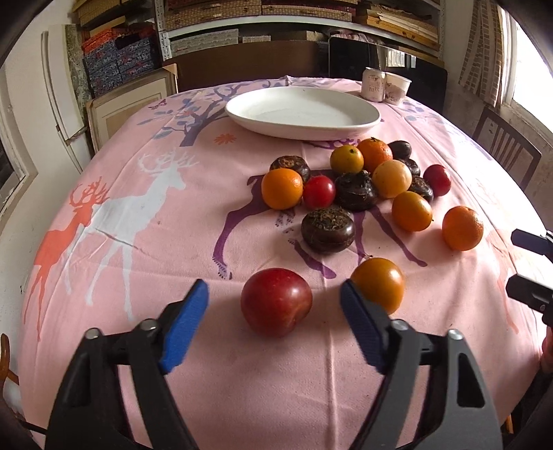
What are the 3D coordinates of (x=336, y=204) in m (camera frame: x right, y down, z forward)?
(0.059, -0.022, 0.192)

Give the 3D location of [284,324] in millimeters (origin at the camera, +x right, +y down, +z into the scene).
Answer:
(6, 50, 102)

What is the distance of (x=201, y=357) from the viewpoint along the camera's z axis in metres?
0.111

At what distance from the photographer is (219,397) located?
0.094 meters

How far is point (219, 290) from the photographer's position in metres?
0.143

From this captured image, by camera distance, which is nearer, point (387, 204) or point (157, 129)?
point (387, 204)

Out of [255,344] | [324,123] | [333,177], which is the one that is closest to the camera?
[255,344]

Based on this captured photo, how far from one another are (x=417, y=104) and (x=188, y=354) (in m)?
0.732

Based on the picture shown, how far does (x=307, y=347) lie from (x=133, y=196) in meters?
0.237

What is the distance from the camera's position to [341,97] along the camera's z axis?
1.177ft

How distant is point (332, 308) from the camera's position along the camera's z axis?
131 mm

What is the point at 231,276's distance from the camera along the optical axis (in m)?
0.151

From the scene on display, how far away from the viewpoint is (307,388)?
0.097 meters

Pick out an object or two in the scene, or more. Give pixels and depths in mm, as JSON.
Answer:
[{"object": "red plum", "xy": [276, 301], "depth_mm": 101}, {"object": "small orange fruit", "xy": [378, 283], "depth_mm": 107}]

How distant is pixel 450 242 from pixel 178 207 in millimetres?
267

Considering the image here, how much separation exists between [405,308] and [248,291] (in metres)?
0.112

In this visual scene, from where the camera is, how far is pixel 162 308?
5.21 inches

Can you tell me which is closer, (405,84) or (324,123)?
(324,123)
